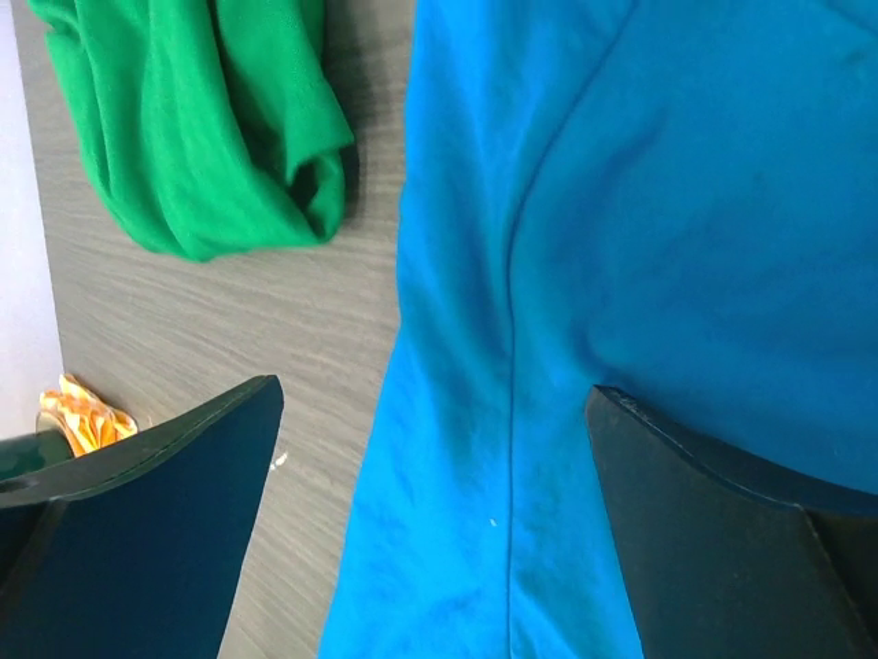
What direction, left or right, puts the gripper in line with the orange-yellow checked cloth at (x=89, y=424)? Left, judging by the image.
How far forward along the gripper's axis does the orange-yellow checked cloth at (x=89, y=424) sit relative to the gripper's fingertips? Roughly 137 millimetres.
